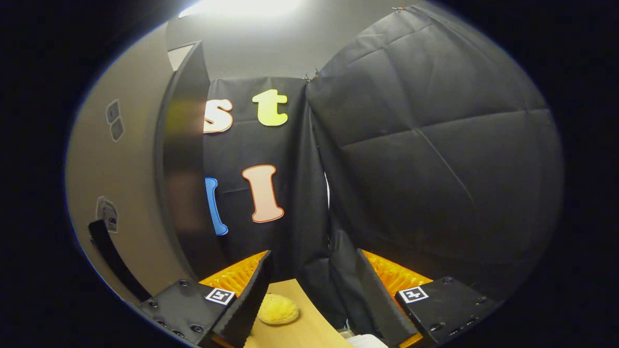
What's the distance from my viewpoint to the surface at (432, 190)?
The depth is 32.8 cm.

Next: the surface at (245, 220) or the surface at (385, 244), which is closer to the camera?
Should be the surface at (385, 244).

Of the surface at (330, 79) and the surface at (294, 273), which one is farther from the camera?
The surface at (294, 273) is deeper.

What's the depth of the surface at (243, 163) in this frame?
Roughly 77.4 cm from the viewpoint.

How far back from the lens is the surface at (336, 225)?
Maybe 84.5 cm.

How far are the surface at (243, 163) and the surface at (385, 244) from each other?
Approximately 73.3 cm.

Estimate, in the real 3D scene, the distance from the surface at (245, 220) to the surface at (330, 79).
Approximately 87.8 cm.

